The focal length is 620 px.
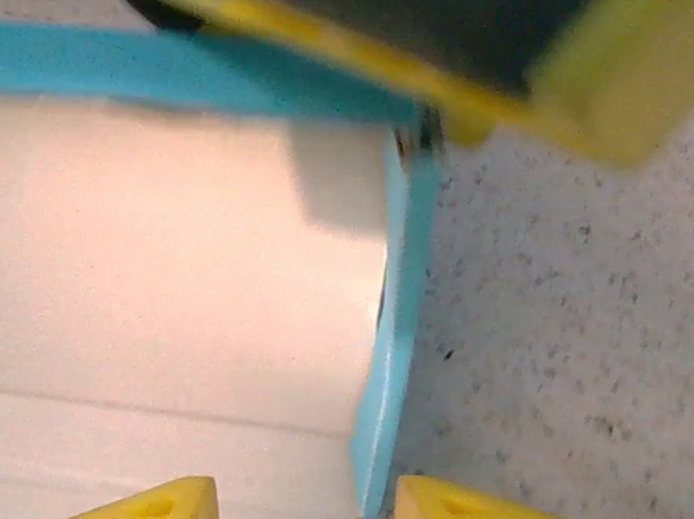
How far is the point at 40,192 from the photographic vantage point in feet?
0.418

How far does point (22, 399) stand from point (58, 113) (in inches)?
4.92

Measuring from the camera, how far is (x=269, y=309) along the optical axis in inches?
5.85

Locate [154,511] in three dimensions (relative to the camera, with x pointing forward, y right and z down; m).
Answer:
(0.077, -0.025, 0.033)

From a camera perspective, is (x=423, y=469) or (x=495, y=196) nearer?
(x=423, y=469)

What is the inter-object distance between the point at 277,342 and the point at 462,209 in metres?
0.117

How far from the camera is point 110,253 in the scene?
5.48 inches

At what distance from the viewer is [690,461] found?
194 mm

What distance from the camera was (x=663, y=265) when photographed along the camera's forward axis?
0.236 m

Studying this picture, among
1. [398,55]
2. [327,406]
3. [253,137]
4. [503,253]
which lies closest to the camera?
[398,55]

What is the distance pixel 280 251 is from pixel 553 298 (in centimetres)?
12.9

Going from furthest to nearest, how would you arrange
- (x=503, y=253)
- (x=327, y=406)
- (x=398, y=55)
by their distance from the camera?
1. (x=503, y=253)
2. (x=327, y=406)
3. (x=398, y=55)

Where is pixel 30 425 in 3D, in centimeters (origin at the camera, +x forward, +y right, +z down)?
(19.1, -10.4, 5.5)

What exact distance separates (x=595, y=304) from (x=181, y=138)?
16.8 centimetres

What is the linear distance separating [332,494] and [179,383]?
0.057 metres

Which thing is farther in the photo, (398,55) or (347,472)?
(347,472)

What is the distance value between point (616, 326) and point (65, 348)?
18.2 cm

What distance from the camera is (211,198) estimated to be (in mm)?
124

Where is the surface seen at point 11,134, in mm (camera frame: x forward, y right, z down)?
(117, -66, -25)

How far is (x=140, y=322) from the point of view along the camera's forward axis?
158mm

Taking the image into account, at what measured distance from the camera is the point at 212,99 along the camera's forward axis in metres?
0.087

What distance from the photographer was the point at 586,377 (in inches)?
8.23

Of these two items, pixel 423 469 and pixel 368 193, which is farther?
pixel 423 469
